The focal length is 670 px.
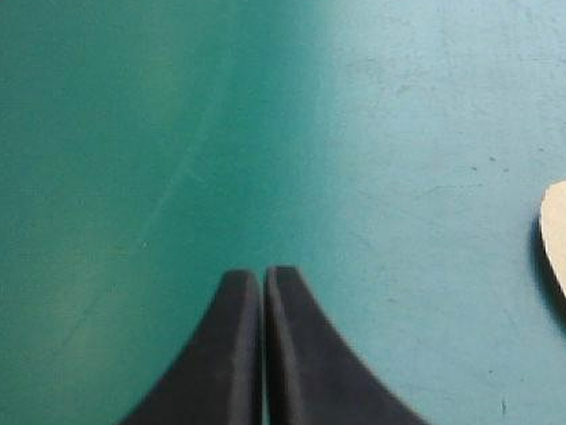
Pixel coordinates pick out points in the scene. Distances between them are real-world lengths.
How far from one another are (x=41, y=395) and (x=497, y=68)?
0.994 feet

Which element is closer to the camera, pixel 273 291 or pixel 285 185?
pixel 273 291

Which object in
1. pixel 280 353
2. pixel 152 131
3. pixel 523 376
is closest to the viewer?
pixel 280 353

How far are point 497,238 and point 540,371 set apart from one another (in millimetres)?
65

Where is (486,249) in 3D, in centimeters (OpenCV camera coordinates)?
(9.2, 1.6, 31.4)

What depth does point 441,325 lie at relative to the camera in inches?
11.35

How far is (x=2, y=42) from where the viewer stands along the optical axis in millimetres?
413

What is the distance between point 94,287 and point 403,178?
15.8cm

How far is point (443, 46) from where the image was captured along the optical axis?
41.5 cm

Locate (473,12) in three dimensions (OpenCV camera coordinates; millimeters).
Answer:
(126, -132, 441)

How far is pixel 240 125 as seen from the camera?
366 millimetres

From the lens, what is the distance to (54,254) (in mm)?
307

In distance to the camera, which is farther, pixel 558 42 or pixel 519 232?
pixel 558 42

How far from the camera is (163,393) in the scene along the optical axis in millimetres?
81

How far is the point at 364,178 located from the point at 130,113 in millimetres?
136

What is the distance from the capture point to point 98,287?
0.973 feet

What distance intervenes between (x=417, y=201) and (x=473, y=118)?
2.86 inches

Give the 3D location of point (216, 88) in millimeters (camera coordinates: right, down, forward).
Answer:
(-39, -72, 385)

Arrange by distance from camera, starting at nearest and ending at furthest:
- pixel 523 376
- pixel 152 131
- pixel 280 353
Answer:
pixel 280 353
pixel 523 376
pixel 152 131

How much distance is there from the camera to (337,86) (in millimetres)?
389

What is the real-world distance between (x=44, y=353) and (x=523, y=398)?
0.187 metres

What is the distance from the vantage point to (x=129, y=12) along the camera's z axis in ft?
1.430

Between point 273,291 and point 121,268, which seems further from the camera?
point 121,268
